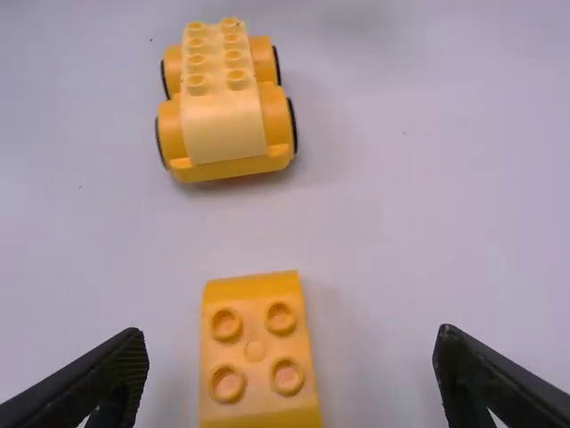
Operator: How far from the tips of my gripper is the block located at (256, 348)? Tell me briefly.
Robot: Measured from the fingertips, the block located at (256, 348) is 9 mm away.
